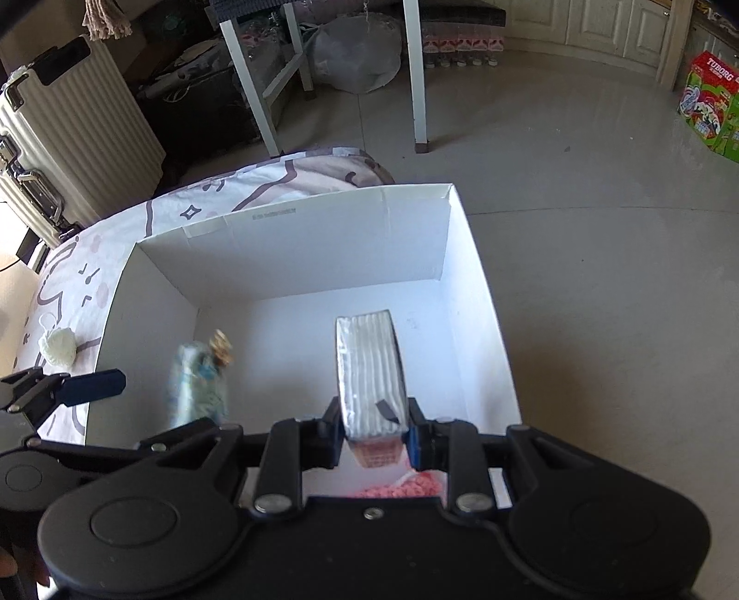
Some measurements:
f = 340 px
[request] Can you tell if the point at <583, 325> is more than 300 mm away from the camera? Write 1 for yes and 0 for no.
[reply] 1
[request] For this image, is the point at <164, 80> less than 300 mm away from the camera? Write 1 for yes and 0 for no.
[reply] 0
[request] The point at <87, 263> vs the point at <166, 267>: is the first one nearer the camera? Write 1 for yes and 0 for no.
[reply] 0
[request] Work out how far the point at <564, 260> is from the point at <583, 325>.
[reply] Approx. 121 mm
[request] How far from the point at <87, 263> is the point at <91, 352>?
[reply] Approx. 197 mm
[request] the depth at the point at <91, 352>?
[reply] Approx. 326 mm
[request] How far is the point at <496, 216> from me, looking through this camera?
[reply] Approx. 563 mm
